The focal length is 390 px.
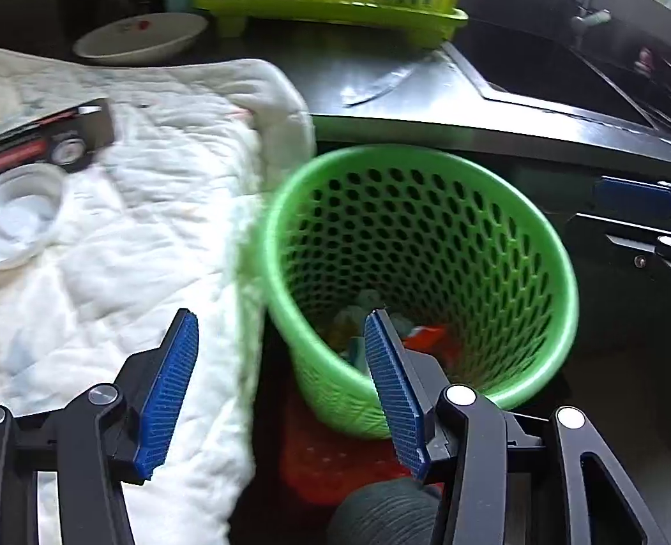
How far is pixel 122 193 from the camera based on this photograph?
0.243 m

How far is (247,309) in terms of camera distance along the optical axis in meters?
0.271

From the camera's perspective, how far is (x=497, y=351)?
37.7 centimetres

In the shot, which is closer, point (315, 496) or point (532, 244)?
point (532, 244)

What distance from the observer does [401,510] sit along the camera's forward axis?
26.9 cm

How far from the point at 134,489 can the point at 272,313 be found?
14.3cm

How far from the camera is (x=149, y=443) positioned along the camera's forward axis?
0.229 ft

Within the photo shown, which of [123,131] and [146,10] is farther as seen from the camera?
[146,10]

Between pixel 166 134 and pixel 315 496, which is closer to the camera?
pixel 166 134

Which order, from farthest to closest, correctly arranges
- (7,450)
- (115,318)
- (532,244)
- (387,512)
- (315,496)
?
(315,496)
(532,244)
(387,512)
(115,318)
(7,450)

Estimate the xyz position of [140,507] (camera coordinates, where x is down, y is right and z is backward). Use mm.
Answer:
(107, -79, -135)

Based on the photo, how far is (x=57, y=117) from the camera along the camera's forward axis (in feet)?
0.737

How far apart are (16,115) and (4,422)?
1.329 feet

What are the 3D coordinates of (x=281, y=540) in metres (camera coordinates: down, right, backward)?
(0.313, -0.048, -0.375)

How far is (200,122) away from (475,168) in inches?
10.52

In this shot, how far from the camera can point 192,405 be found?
0.178m

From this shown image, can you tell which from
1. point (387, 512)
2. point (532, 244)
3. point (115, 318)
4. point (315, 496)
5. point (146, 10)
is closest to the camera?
point (115, 318)

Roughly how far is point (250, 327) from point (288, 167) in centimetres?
15.4

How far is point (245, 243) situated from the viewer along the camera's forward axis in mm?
286

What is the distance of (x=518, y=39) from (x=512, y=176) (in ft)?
1.755

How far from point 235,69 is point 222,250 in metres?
0.214

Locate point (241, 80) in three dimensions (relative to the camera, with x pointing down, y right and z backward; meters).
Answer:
(-0.183, -0.087, -0.337)

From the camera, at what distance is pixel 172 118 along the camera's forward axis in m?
0.300
